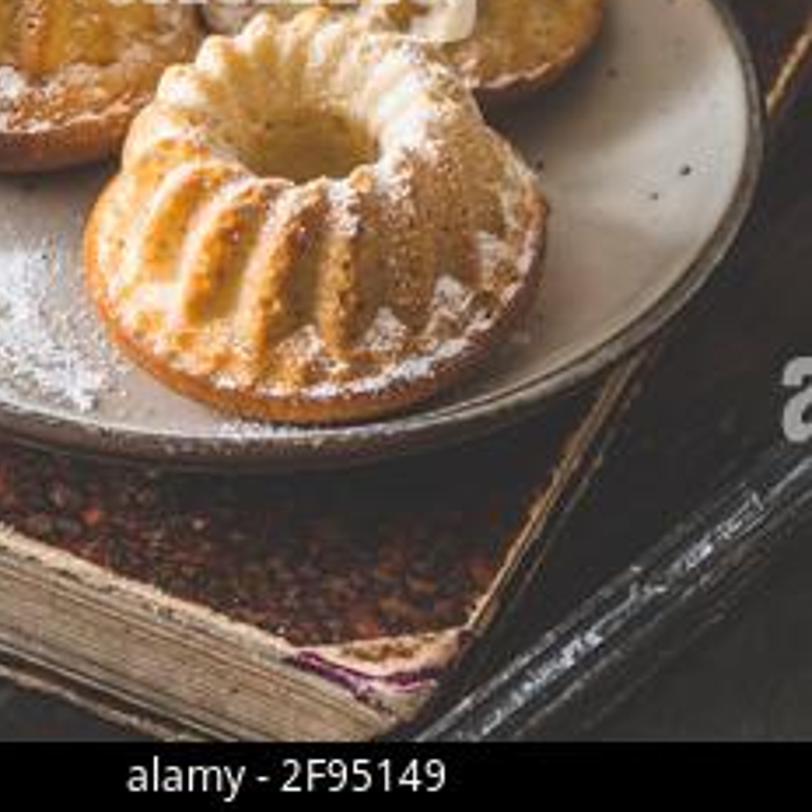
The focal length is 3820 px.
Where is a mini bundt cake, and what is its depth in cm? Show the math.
Pixel: (313, 225)
Edges: (89, 243), (544, 208)
Size in the image = √((544 - 89)² + (243 - 208)²) = 456 px
Real size ≈ 7.4 cm
Distance = focal length × real size / size in the image = 3820 × 7.4 / 456 = 62.0 cm
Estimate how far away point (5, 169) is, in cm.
66.0
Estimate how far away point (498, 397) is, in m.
0.608
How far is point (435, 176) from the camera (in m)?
0.620
